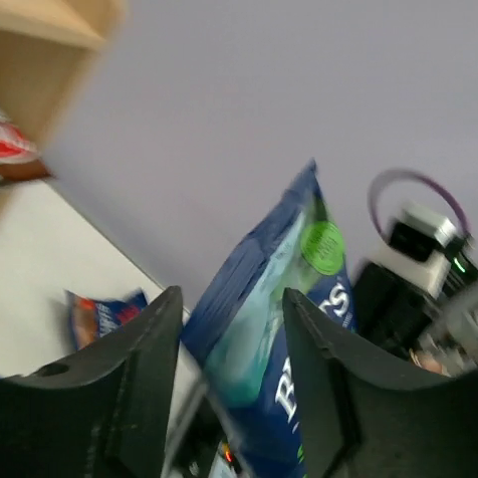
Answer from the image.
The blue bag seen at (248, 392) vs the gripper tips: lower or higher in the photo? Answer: lower
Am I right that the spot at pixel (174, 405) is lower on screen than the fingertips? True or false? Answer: true
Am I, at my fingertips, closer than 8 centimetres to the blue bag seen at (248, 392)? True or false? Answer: true
